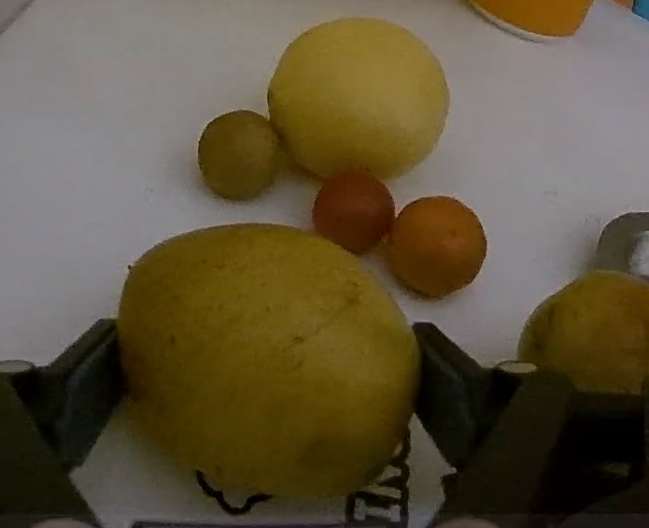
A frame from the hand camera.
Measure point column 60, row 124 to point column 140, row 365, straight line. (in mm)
Somewhere around 119mm.
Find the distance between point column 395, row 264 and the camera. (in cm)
Depth: 20cm.
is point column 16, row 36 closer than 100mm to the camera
no
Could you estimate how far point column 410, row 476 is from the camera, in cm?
Point column 410, row 476 sits about 16cm away.
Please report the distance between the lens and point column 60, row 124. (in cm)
Roughly 22cm.
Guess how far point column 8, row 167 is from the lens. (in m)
I'd say 0.20m.
